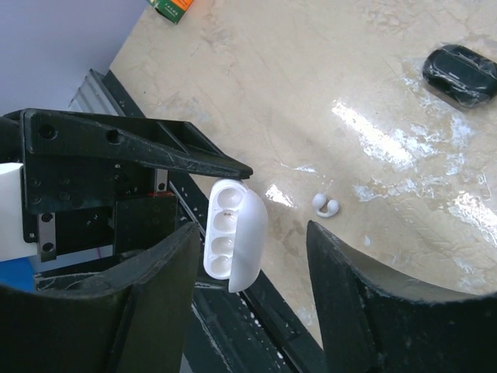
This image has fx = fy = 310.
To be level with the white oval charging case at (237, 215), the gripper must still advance 2.1 centimeters.
